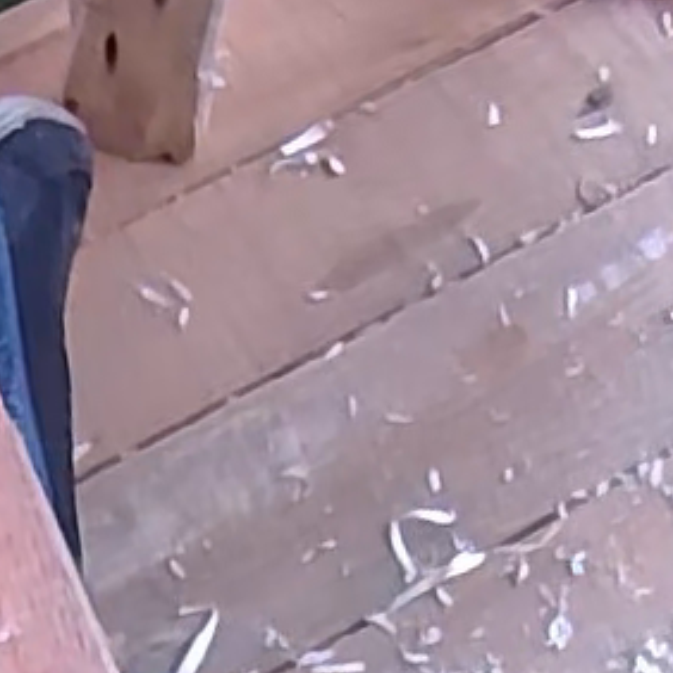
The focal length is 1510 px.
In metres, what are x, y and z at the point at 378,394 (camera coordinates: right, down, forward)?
(0.015, 0.021, 0.533)

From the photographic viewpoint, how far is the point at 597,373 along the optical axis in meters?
0.533

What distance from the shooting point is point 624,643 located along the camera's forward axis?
1.615 feet

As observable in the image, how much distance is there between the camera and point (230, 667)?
50.3 centimetres

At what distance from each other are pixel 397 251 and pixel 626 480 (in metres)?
0.119

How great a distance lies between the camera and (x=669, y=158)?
22.28 inches

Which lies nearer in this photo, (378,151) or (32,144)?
(32,144)

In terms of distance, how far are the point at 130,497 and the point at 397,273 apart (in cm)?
12.6

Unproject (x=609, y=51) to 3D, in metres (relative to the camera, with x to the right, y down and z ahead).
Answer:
(0.107, -0.111, 0.586)

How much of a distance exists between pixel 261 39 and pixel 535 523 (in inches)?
8.73

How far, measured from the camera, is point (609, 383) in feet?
1.742

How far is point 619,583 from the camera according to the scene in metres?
0.501

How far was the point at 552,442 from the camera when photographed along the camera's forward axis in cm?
52.3

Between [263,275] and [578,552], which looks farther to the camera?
[263,275]

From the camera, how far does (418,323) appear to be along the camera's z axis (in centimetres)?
54.5

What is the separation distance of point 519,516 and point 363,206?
13.3cm

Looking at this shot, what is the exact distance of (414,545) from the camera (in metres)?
0.510

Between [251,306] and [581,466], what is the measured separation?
133 mm

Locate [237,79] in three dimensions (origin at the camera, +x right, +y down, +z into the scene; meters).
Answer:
(-0.038, -0.099, 0.584)

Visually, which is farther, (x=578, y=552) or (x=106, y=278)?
(x=106, y=278)

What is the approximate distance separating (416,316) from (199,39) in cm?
12.5
